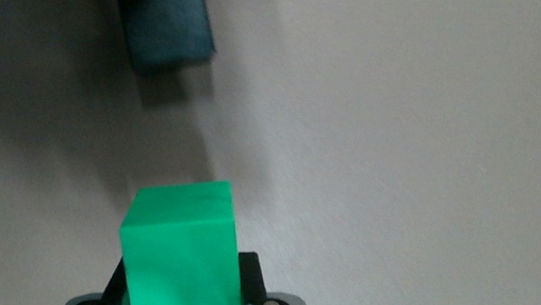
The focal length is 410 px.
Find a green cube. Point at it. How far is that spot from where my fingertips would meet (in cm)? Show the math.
Where the fingertips would meet: pixel (190, 273), depth ≈ 16.4 cm
Green cube: pixel (178, 230), depth ≈ 12.6 cm
Ahead = object depth - fingertip depth = 12.6 - 16.4 = -3.8 cm
Right of the fingertips ≈ -0.1 cm
Down from the fingertips ≈ -2.7 cm
Distance = √(ahead² + right² + down²) = √((-3.8)² + (-0.1)² + (-2.7)²) = 4.7 cm
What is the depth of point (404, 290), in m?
0.21
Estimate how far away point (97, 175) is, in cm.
20.0
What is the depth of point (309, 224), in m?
0.21
